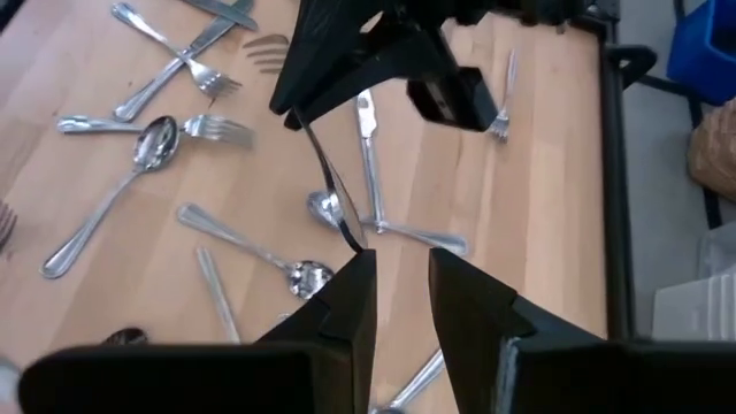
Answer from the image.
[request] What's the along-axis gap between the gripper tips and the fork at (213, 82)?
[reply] 34.2 cm.
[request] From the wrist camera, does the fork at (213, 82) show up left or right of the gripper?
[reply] Left.
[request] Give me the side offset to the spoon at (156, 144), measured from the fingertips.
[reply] Left by 21.9 cm.
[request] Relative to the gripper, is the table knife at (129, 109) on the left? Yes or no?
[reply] Yes.
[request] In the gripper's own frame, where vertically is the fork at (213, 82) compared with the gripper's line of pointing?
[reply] Up by 3.7 cm.
